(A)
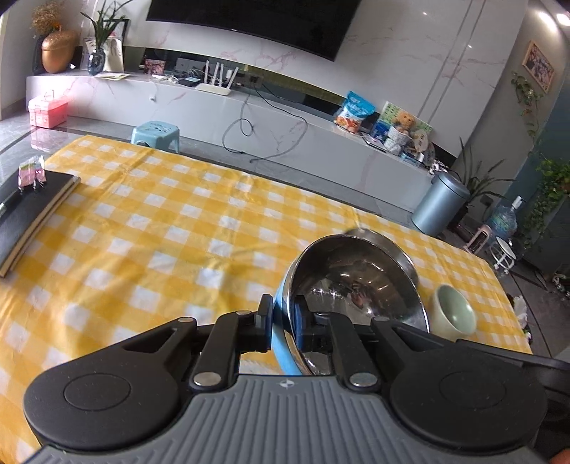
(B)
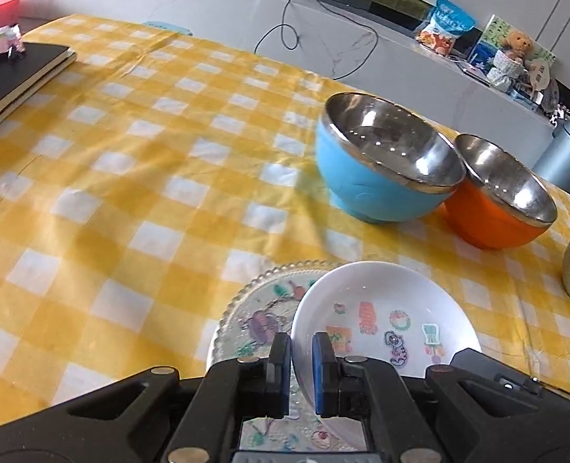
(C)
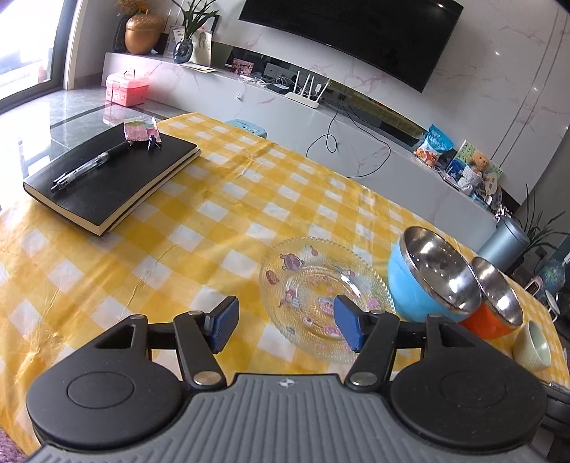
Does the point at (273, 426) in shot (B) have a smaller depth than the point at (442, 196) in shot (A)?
Yes.
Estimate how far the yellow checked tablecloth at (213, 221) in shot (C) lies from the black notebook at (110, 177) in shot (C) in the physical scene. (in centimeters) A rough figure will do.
13 cm.
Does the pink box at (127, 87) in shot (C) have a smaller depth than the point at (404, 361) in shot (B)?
No.
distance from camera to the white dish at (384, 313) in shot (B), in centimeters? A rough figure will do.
18 cm.
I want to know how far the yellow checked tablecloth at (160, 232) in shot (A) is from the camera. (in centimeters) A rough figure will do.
34 cm.
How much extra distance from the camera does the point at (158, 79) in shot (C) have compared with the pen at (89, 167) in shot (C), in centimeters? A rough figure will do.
120 cm.
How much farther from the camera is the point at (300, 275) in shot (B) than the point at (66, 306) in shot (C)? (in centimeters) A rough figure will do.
9 cm.
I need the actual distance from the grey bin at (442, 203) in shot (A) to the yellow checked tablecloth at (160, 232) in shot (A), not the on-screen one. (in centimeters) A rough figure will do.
162 cm.
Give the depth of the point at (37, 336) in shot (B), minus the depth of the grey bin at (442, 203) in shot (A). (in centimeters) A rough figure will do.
-128 cm.
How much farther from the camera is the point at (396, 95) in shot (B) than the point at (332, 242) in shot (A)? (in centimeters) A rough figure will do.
133 cm.
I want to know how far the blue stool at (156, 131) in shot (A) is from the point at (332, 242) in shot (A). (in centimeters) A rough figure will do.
122 cm.
